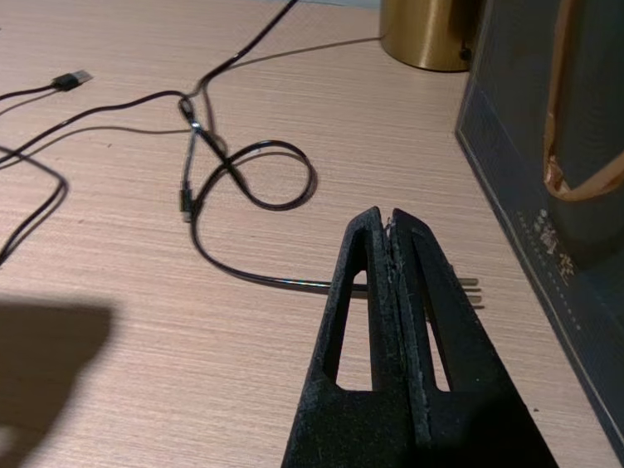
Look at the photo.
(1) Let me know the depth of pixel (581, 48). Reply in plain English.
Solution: Somewhere near 0.260m.
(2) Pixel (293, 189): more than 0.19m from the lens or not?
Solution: Yep
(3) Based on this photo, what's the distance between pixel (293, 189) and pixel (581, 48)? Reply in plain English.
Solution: My estimate is 0.218m.
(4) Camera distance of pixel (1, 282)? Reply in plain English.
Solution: I'd say 0.350m.
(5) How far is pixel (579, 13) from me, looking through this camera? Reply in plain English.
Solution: The depth is 0.256m.
